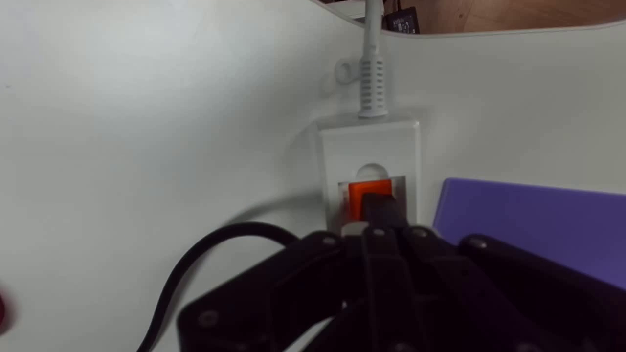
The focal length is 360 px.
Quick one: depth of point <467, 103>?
Maybe 209 millimetres.

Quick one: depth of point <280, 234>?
Maybe 180 millimetres.

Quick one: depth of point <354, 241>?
Maybe 131 millimetres.

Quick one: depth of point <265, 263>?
Maybe 107 millimetres.

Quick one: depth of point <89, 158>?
Maybe 209 millimetres.

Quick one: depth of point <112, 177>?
Maybe 213 millimetres.

